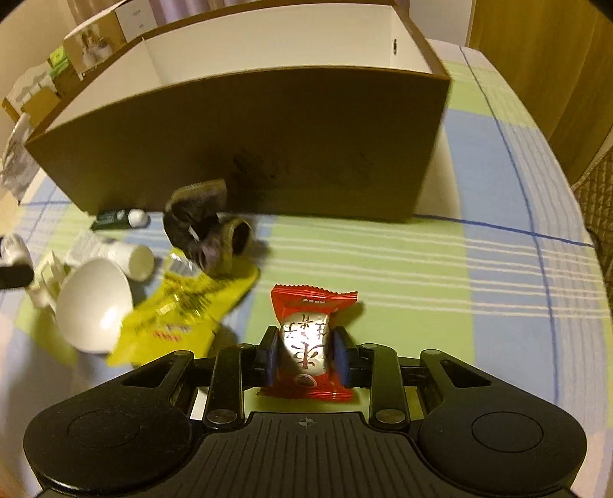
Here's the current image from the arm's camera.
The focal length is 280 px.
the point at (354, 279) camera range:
18.6 cm.
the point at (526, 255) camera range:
17.8 cm.
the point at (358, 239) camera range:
20.0 cm.
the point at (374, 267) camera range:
18.9 cm.
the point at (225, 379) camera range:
7.4 cm.
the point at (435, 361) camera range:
8.0 cm.
